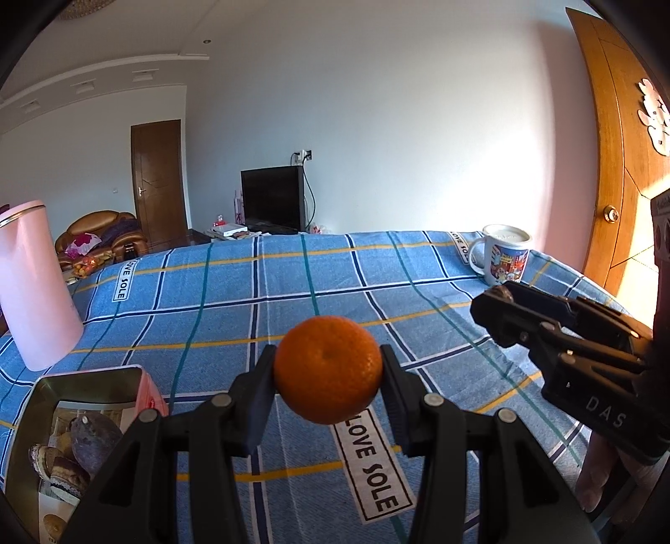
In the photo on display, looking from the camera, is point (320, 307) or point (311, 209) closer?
point (320, 307)

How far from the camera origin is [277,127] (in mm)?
1709

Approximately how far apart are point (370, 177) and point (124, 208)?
3759mm

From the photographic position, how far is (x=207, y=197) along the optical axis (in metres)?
3.052

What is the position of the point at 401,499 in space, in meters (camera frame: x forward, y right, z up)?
(0.115, 0.047, -0.134)

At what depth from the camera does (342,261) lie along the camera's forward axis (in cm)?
39.9

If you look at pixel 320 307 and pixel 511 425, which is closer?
pixel 511 425

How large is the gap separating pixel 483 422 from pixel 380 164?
55.73 inches

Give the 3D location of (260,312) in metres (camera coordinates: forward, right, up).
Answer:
(0.318, -0.086, -0.034)

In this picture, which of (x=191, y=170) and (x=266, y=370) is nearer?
(x=266, y=370)

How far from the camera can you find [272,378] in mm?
97

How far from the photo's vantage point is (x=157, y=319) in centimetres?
29.3

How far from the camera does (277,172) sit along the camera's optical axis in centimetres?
159.0

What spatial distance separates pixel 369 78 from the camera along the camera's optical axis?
3.505ft

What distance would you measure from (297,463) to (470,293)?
1.130 ft

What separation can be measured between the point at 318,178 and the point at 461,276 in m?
1.425

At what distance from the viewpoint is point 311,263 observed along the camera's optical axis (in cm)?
39.0
